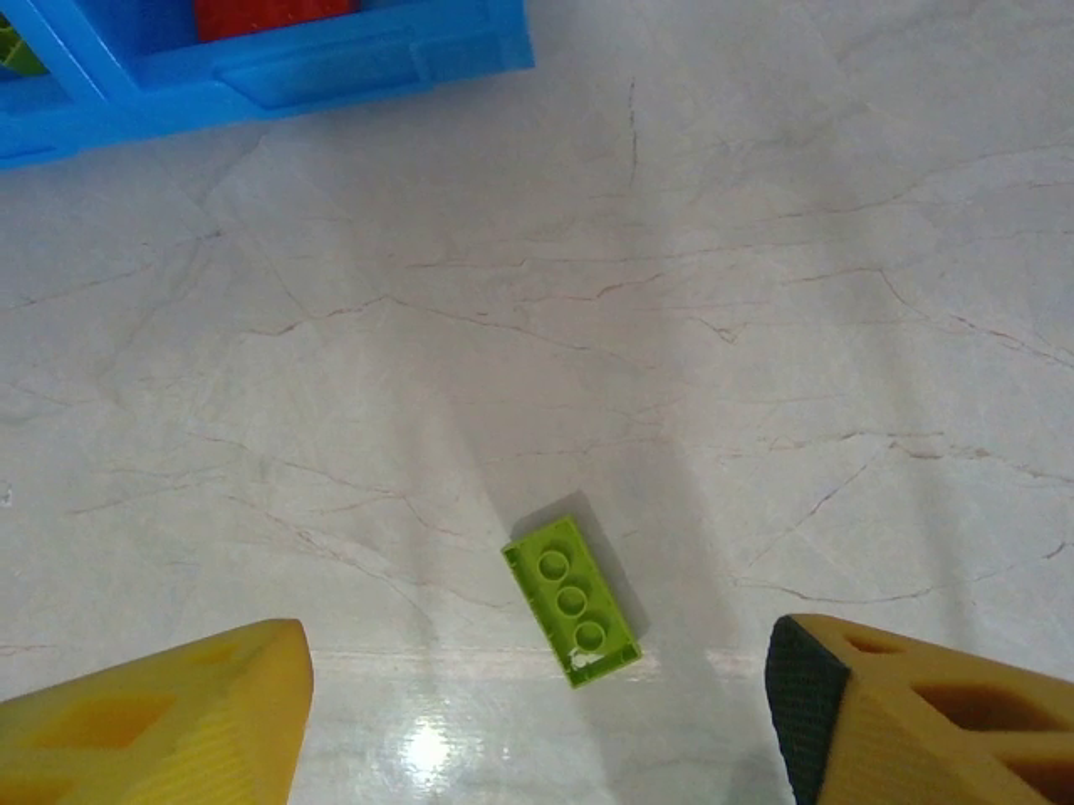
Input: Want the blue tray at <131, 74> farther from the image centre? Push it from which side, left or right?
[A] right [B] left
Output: [A]
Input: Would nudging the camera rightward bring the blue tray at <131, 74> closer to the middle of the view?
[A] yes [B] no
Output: [B]
